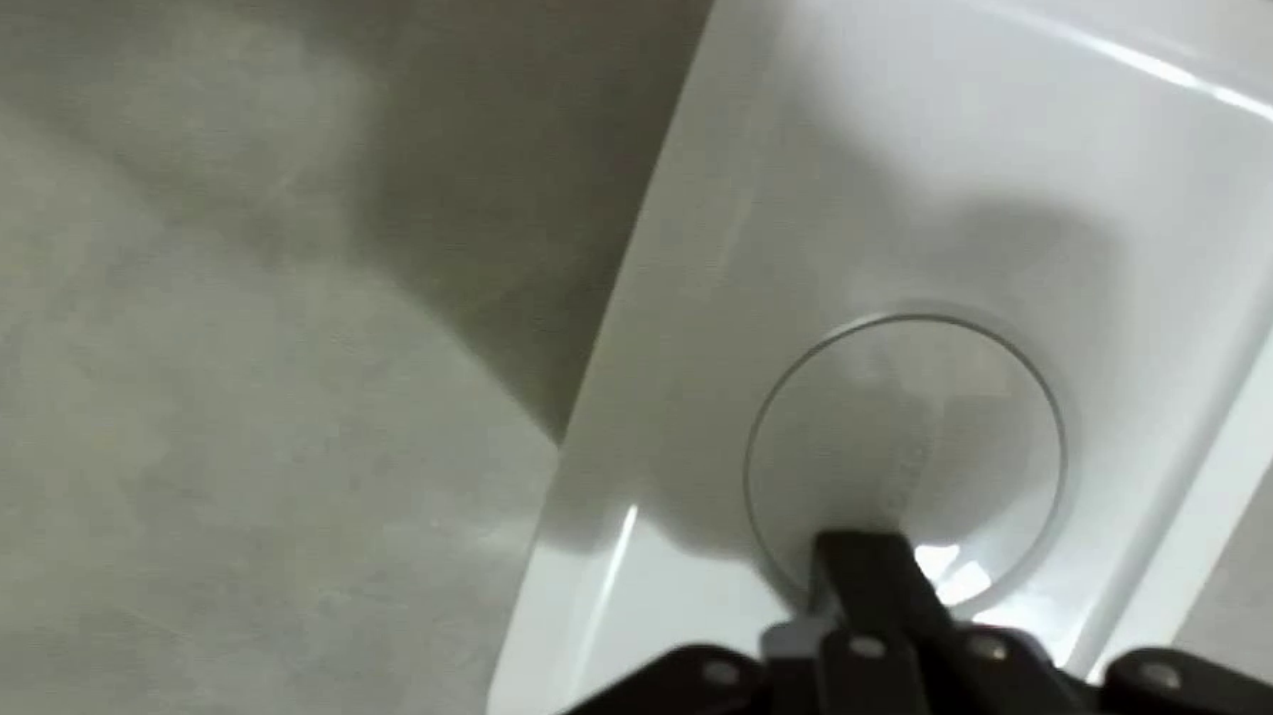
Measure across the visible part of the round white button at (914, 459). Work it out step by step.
Real span ≈ 5.5 cm
Endpoints: (752, 439), (1059, 478)
Apparent span = √((1059 - 752)² + (478 - 439)²) = 309 px
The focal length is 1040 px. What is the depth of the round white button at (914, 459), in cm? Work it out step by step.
Depth = focal length · real span / apparent span = 1040 · 5.5 / 309 = 18.5 cm
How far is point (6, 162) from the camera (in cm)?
30.1
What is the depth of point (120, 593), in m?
0.344
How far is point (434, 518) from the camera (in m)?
0.337
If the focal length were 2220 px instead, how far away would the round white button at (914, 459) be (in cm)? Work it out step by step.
Depth = focal length · real span / apparent span = 2220 · 5.5 / 309 = 39.5 cm
